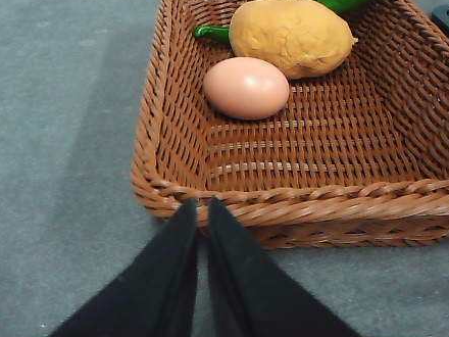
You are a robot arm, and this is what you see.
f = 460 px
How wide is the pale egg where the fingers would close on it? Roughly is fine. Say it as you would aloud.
six centimetres
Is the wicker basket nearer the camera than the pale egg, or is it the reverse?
the wicker basket
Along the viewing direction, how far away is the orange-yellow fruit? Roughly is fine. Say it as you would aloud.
thirty-three centimetres
